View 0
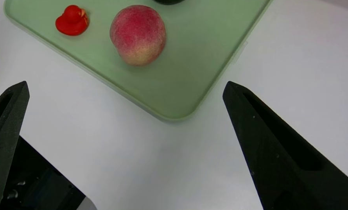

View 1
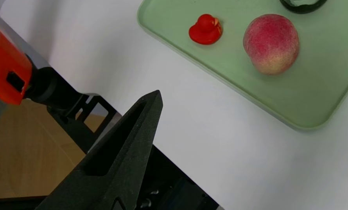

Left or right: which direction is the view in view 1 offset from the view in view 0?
Left
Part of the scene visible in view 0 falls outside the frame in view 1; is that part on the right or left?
Right
